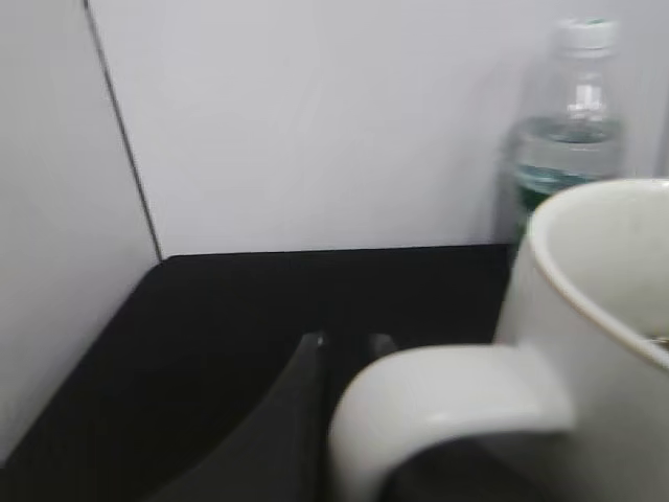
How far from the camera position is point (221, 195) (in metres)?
0.42

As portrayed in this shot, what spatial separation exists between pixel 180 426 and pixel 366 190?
8.46 inches

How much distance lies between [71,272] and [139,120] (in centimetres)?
12.8

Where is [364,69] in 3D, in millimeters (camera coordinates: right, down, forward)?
(21, -115, 362)

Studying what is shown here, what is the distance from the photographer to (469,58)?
352mm

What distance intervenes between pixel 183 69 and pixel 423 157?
18.8 centimetres

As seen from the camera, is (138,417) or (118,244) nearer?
(138,417)

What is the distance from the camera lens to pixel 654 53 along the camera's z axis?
33.7 cm

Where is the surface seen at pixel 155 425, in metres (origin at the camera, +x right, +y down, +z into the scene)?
(-0.094, 0.101, 0.272)

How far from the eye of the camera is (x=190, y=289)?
0.39 metres

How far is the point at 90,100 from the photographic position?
35.7cm

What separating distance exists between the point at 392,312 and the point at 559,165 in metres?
0.14

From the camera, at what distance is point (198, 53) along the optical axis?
0.37 m

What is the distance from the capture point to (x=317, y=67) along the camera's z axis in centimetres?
36.6

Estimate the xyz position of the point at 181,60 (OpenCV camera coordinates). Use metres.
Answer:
(-0.110, -0.125, 0.373)

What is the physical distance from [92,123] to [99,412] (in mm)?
192

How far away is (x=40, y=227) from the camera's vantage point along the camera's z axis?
310mm

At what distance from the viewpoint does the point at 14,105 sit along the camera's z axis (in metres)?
0.29

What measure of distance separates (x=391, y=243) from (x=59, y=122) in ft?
0.82

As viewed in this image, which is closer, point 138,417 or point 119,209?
point 138,417
